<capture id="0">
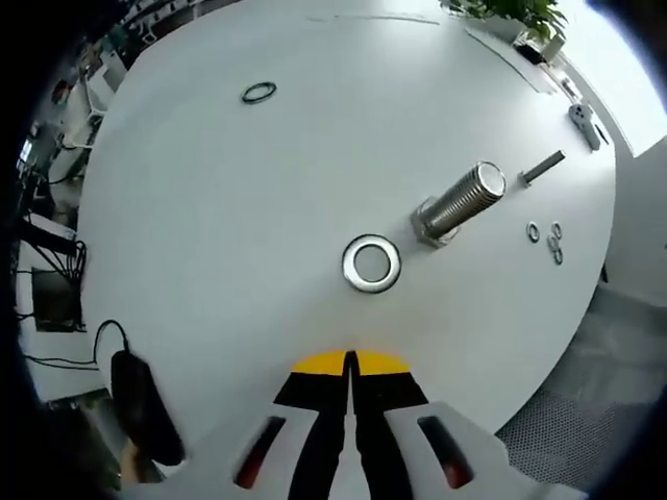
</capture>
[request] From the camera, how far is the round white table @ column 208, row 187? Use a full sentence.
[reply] Seen from the camera, the round white table @ column 208, row 187 lies at a depth of 13.4 centimeters.
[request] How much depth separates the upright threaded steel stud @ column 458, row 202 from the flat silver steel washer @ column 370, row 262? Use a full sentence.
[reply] From the viewpoint, the flat silver steel washer @ column 370, row 262 is farther than the upright threaded steel stud @ column 458, row 202 by approximately 3.9 centimeters.
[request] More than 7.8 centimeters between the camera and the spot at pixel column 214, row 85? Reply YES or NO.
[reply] YES
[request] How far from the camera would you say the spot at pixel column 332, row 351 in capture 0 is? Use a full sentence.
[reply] The spot at pixel column 332, row 351 in capture 0 lies at roughly 11.9 centimeters from the camera.
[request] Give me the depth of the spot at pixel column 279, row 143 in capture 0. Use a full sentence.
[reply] As far as I can tell, the spot at pixel column 279, row 143 in capture 0 is 14.6 centimeters from the camera.
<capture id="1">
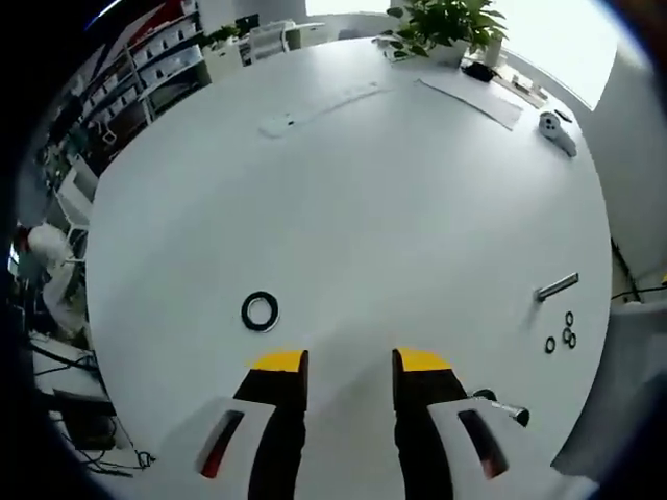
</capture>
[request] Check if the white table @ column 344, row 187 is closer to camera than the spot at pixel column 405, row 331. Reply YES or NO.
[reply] NO
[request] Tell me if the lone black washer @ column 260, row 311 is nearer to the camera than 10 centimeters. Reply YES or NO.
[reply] NO
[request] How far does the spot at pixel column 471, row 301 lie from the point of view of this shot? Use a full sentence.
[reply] From the lens, the spot at pixel column 471, row 301 is about 16.8 centimeters away.
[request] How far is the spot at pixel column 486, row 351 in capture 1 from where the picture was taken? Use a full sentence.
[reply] From where the picture was taken, the spot at pixel column 486, row 351 in capture 1 is about 14.7 centimeters away.
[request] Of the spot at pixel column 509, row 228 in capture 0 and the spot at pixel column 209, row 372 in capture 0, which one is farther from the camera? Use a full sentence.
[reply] Comparing the spot at pixel column 209, row 372 in capture 0 with the spot at pixel column 509, row 228 in capture 0, the object at greater depth is the spot at pixel column 509, row 228 in capture 0.
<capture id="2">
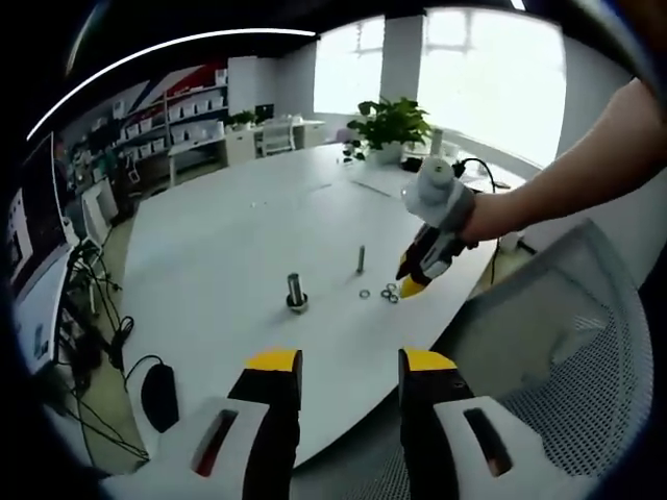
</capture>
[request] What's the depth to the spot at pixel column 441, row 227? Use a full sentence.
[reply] From where the picture was taken, the spot at pixel column 441, row 227 is about 24.0 centimeters away.
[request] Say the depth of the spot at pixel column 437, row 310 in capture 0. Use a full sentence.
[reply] The range from the camera to the spot at pixel column 437, row 310 in capture 0 is 12.9 centimeters.
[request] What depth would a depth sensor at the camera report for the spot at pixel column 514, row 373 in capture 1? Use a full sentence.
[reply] The camera is separated from the spot at pixel column 514, row 373 in capture 1 by 13.4 centimeters.
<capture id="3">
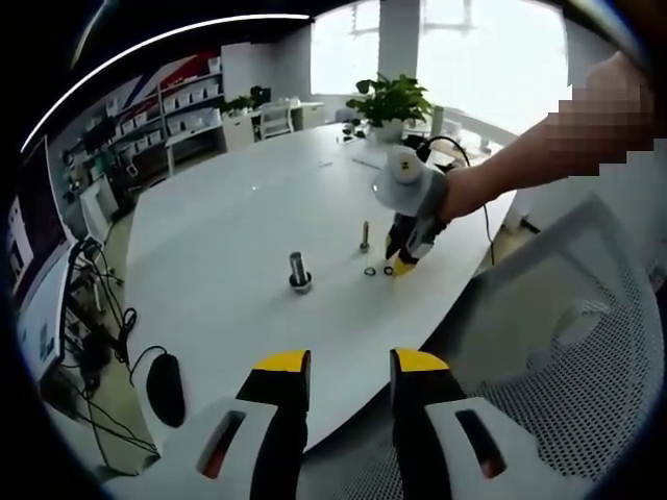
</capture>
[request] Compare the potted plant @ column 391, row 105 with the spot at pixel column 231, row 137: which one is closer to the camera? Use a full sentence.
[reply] Out of the potted plant @ column 391, row 105 and the spot at pixel column 231, row 137, closest to the camera is the potted plant @ column 391, row 105.
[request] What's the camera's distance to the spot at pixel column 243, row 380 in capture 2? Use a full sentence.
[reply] From where the picture was taken, the spot at pixel column 243, row 380 in capture 2 is about 7.3 centimeters away.
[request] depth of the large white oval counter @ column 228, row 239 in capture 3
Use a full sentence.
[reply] The large white oval counter @ column 228, row 239 in capture 3 appears at a camera distance of 42.5 centimeters.
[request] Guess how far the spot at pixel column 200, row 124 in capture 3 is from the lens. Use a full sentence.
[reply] The spot at pixel column 200, row 124 in capture 3 has a depth from the camera of 247.2 centimeters.
